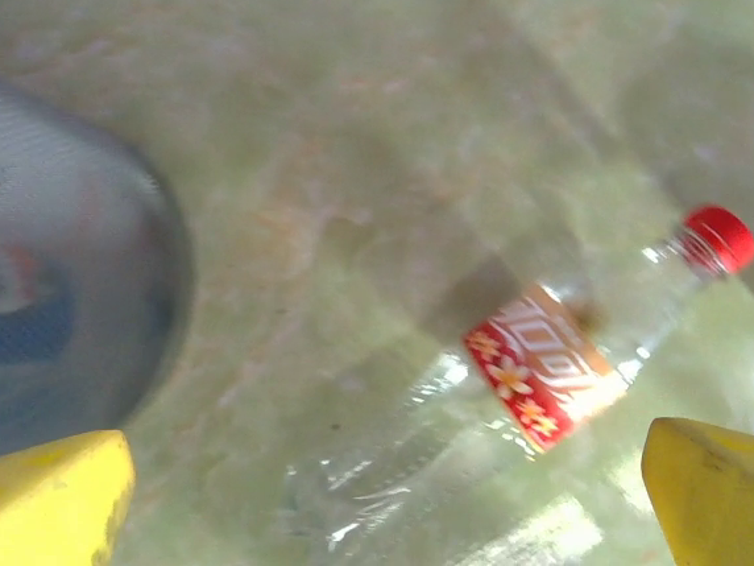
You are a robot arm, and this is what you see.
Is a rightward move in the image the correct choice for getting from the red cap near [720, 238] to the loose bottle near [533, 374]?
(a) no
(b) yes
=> a
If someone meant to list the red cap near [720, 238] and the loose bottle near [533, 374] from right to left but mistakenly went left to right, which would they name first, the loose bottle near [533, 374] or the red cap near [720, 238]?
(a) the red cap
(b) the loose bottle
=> b
